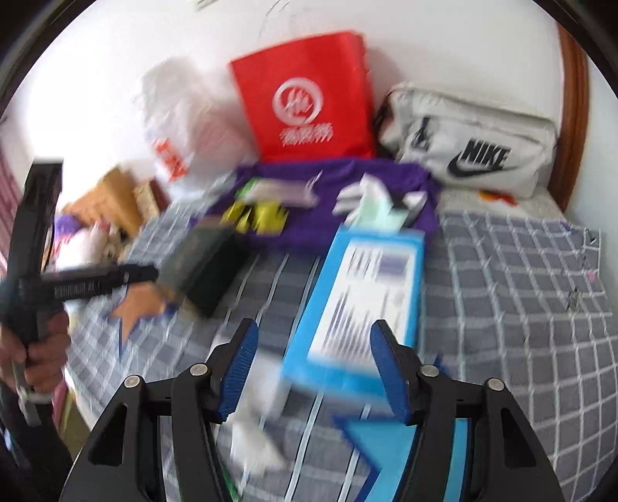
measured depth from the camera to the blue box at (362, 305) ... 17.8cm
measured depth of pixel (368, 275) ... 19.4cm
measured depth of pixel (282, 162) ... 44.0cm
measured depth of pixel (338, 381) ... 14.4cm
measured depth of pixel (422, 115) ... 30.3cm
